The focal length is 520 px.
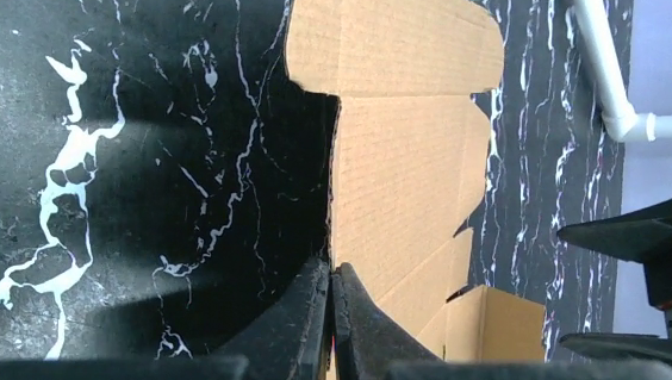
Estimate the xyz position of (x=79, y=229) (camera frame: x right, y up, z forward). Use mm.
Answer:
(-91, -14, 181)

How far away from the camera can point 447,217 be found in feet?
0.987

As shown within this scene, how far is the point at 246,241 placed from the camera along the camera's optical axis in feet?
0.771

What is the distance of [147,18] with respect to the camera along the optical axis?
0.197 metres

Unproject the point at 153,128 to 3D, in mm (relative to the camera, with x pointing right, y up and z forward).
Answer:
(-71, 24, 200)

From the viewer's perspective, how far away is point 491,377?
0.107 ft

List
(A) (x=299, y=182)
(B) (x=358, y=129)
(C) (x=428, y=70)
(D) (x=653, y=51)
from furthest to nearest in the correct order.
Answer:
(D) (x=653, y=51) > (A) (x=299, y=182) > (C) (x=428, y=70) > (B) (x=358, y=129)

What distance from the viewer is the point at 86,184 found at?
0.598ft

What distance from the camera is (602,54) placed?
537 millimetres

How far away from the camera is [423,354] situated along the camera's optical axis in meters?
0.079

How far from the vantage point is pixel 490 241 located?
41.5 centimetres

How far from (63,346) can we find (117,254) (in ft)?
0.119

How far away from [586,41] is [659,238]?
0.818 feet

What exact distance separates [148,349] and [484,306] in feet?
0.906

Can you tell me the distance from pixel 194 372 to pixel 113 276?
17.5 centimetres

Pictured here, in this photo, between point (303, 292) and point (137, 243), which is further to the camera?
point (137, 243)

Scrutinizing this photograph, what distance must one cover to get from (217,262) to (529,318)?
0.261 metres

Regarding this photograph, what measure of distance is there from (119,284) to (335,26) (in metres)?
0.123

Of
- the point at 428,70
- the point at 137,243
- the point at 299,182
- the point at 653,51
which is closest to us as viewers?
the point at 137,243

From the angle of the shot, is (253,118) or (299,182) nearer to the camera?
(253,118)

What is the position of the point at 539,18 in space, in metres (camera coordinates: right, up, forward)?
(0.183, 0.154, 0.468)

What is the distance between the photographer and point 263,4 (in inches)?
9.36

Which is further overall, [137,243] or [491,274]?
[491,274]
